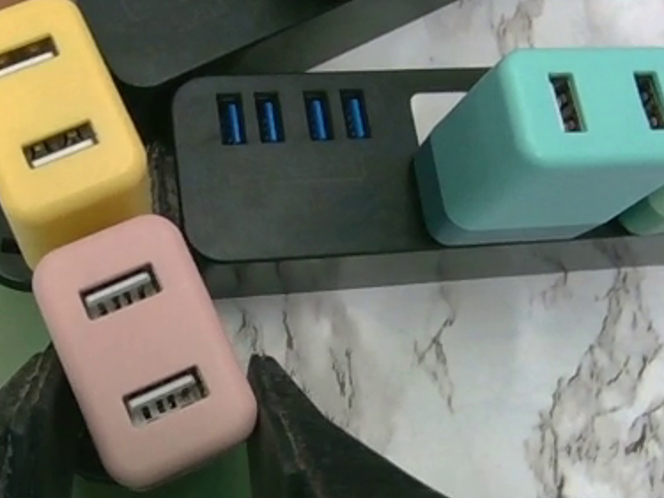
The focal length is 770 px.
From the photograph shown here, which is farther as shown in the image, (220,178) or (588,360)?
(588,360)

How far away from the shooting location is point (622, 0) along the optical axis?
27.4 centimetres

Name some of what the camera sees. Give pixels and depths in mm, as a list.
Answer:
- pink plug (144, 348): 116 mm

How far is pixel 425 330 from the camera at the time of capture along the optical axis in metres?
0.217

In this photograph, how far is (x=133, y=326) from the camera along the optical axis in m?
0.117

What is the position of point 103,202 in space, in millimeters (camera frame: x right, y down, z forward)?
(-38, -8, 122)

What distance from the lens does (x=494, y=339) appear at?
222mm

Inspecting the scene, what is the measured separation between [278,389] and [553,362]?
0.126 metres

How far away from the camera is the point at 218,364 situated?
0.387 ft

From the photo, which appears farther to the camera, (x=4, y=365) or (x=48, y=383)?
(x=4, y=365)

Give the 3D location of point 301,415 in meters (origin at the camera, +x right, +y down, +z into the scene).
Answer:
(-0.005, 0.023, 0.108)

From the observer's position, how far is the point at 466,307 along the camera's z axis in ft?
0.731

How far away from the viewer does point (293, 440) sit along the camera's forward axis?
0.098 metres

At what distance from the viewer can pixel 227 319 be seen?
20.1 cm

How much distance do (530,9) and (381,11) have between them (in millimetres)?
62

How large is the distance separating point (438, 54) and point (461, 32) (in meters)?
0.012

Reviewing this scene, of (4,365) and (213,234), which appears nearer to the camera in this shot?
(4,365)
